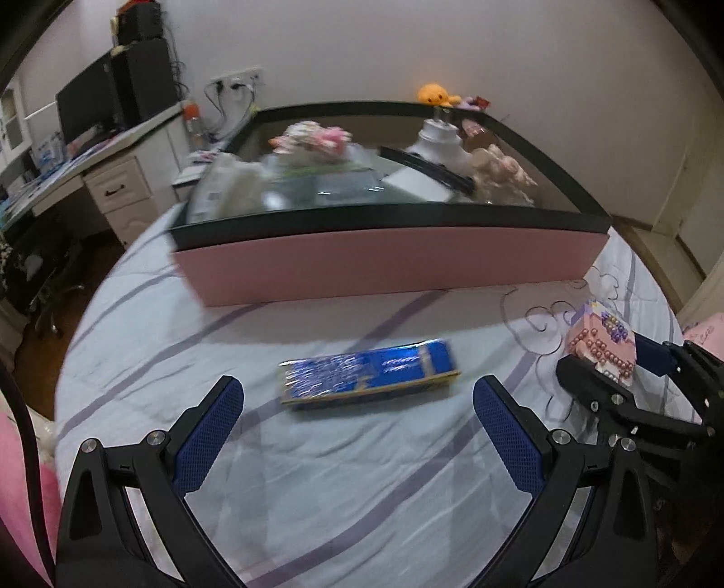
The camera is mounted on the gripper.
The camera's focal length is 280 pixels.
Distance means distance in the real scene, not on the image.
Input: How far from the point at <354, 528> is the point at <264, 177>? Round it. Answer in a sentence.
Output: The point at <354, 528> lies at a distance from the point at <264, 177> of about 16 cm.
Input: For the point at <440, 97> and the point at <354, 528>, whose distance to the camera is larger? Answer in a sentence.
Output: For the point at <440, 97> versus the point at <354, 528>, the deeper object is the point at <440, 97>.
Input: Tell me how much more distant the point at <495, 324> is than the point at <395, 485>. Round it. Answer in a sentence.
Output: The point at <495, 324> is farther from the camera than the point at <395, 485> by 5 cm.
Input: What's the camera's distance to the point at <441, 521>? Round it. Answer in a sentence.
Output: From where the picture was taken, the point at <441, 521> is about 8 cm away.
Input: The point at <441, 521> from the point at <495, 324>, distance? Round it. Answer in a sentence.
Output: The straight-line distance between the point at <441, 521> and the point at <495, 324> is 10 cm.
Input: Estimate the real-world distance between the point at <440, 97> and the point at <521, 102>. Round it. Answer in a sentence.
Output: The point at <440, 97> and the point at <521, 102> sit about 53 cm from each other.
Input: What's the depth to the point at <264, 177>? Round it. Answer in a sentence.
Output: The point at <264, 177> lies at roughly 12 cm from the camera.
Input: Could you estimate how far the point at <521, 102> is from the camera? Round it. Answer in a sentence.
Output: The estimated depth of the point at <521, 102> from the camera is 95 cm.
